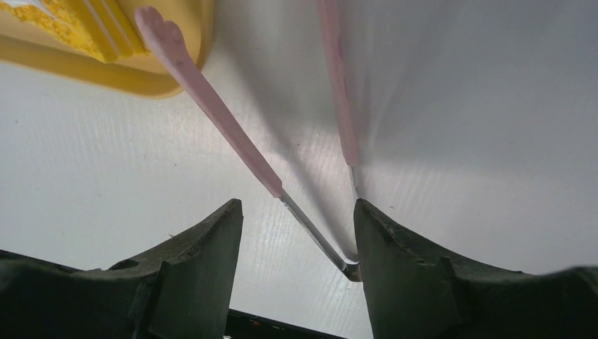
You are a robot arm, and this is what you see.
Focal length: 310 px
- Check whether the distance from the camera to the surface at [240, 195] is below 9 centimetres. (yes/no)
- no
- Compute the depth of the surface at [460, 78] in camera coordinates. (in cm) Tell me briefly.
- The estimated depth of the surface at [460, 78] from the camera is 13.7 centimetres.
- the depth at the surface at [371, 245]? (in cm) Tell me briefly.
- The surface at [371, 245] lies at roughly 11.5 centimetres from the camera.
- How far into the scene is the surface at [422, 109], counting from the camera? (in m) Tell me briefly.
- The surface at [422, 109] has a depth from the camera of 0.146 metres.
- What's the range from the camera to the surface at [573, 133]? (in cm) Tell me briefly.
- The camera sees the surface at [573, 133] at a depth of 14.1 centimetres.
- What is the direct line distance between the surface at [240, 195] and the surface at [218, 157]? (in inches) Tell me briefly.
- Straight-line distance, the surface at [240, 195] to the surface at [218, 157]: 1.1 inches.
